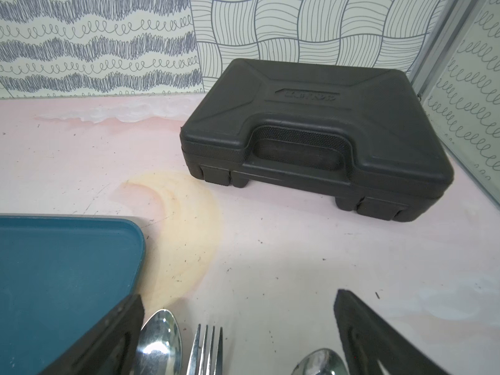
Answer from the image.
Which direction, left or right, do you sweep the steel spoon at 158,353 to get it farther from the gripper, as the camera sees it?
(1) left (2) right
1

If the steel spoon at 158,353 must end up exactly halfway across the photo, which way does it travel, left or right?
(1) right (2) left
1

